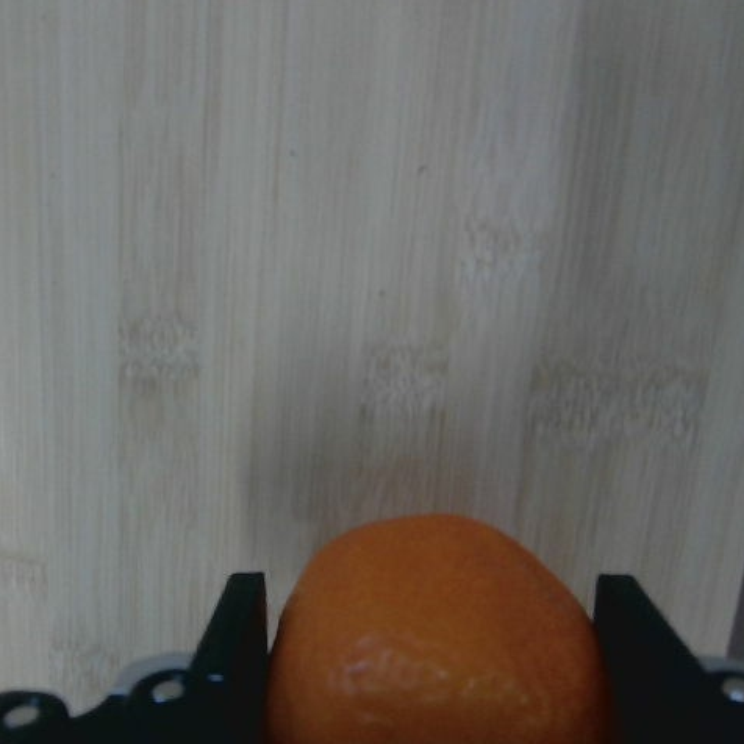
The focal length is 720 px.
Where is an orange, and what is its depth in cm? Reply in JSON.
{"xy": [427, 633], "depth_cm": 12.0}
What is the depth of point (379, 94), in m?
0.148
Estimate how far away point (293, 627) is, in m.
0.133
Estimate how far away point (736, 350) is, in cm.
15.6
